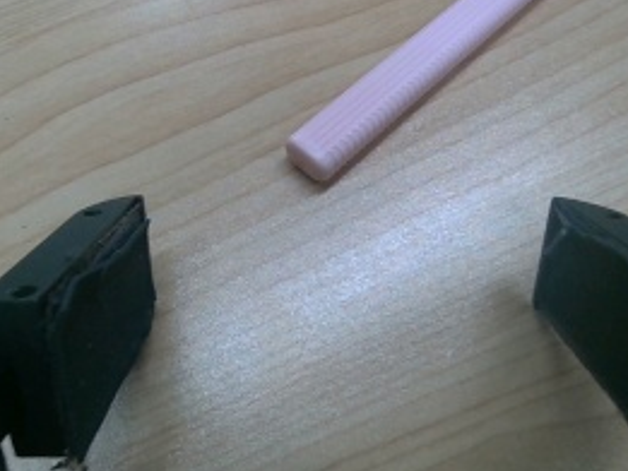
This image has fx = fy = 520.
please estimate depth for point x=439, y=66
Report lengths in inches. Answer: Depth: 4.9 inches.
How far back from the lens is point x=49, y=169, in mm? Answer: 116 millimeters.
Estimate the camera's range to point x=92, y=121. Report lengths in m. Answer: About 0.122 meters.
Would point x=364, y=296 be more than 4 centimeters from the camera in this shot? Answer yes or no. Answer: Yes.
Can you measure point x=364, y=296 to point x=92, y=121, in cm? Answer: Around 7.5 centimeters.
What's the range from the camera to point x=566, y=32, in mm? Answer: 139 millimeters or so.
